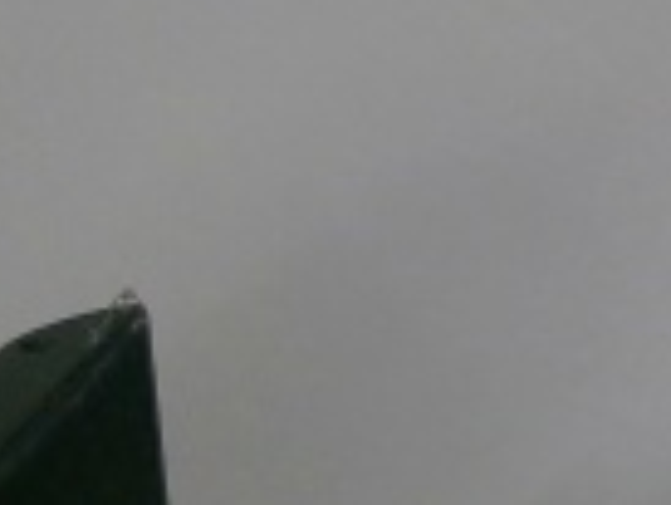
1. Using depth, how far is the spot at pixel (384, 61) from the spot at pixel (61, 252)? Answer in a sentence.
I get 6.8 centimeters.
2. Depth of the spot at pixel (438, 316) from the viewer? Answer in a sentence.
It's 16.6 centimeters away.
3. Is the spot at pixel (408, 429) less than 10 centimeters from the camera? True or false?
false
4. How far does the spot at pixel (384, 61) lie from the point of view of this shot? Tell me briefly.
Approximately 20.4 centimeters.
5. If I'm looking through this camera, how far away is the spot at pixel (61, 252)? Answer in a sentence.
Its depth is about 19.5 centimeters.
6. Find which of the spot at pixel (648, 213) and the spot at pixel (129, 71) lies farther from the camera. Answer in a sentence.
The more distant is the spot at pixel (129, 71).
